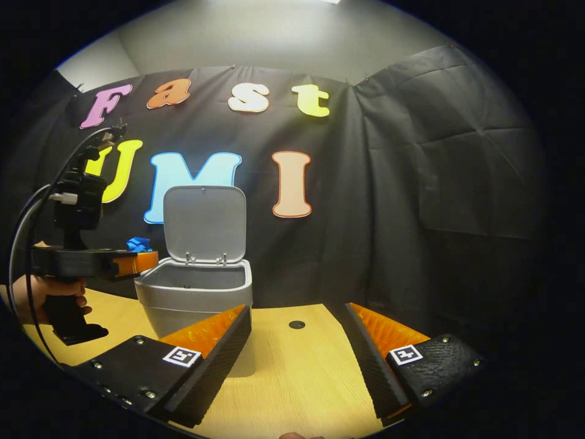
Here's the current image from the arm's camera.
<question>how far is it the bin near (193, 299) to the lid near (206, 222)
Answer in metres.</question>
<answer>Roughly 0.23 metres</answer>
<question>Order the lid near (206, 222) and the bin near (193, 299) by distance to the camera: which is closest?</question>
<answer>The bin</answer>
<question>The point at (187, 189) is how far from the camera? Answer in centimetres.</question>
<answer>Roughly 39 centimetres</answer>
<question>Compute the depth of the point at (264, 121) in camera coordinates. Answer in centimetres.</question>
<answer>Roughly 77 centimetres</answer>
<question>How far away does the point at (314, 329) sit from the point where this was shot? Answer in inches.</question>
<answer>Roughly 22 inches</answer>
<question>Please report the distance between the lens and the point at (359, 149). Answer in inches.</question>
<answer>Roughly 34 inches</answer>
